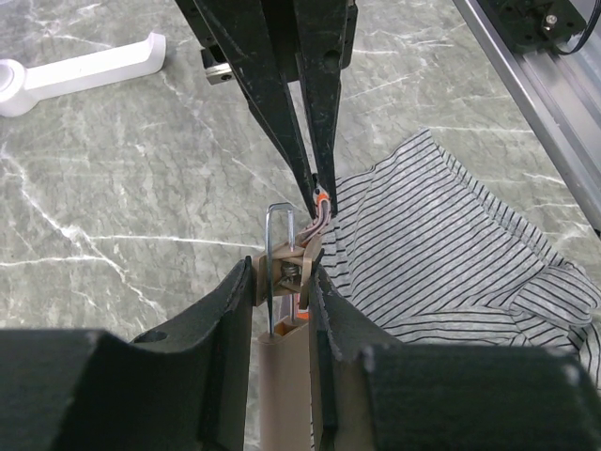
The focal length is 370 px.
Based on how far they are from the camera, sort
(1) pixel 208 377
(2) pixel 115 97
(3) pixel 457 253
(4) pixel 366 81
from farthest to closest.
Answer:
(2) pixel 115 97 > (4) pixel 366 81 > (3) pixel 457 253 > (1) pixel 208 377

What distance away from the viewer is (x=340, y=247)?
304 mm

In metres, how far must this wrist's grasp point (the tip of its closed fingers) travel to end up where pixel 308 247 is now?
0.01

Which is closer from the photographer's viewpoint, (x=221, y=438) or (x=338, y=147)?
(x=221, y=438)

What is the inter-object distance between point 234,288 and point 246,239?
0.21m

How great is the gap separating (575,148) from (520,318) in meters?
0.16

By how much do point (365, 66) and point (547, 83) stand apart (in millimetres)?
167

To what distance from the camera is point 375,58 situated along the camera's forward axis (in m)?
0.37

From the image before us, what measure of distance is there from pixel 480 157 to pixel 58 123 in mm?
431

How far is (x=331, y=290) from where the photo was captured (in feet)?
0.37

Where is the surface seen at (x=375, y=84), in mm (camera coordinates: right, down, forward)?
(75, -141, 360)

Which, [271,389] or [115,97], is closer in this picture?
[271,389]

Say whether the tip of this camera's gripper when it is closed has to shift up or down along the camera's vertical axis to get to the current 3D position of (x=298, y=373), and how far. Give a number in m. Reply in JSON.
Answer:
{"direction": "down", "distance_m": 0.043}

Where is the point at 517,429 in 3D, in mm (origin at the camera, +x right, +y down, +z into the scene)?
(18, 16, 29)

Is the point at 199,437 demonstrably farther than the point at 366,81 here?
No

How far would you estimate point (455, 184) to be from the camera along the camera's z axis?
310 mm

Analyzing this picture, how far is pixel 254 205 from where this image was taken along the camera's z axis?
1.082ft

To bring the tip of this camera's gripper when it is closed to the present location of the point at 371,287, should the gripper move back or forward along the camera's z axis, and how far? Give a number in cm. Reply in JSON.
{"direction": "forward", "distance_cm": 14.0}

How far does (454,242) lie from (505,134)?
0.12 metres

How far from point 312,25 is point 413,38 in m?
0.30

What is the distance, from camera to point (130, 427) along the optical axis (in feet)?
0.15

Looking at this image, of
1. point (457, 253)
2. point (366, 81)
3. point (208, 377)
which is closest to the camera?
point (208, 377)

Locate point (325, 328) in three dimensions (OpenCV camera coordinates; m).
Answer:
(0.006, 0.023, 0.084)

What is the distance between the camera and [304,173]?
6.83 inches

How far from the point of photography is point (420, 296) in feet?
0.92

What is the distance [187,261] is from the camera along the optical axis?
319 mm

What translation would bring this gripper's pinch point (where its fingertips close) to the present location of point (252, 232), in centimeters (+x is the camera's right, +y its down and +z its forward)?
(-3.5, -1.4, 17.1)
